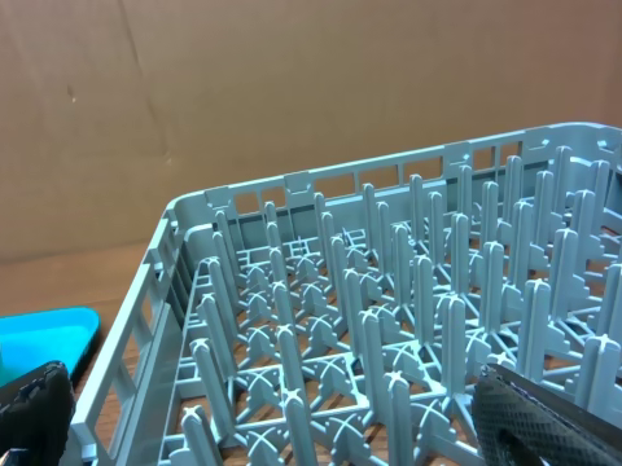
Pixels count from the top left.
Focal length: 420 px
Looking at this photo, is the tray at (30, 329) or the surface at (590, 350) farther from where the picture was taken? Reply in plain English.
That's the tray at (30, 329).
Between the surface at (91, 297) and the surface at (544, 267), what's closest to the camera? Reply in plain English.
The surface at (544, 267) is closer.
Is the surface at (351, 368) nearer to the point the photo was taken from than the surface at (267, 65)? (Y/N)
Y
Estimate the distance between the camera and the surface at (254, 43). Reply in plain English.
Its depth is about 52.9 centimetres.
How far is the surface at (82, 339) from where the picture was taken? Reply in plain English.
About 42.4 centimetres from the camera.
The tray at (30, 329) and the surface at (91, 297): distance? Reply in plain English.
7.7 centimetres
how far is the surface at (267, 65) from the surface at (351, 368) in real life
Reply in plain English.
About 39.8 centimetres, straight-line.
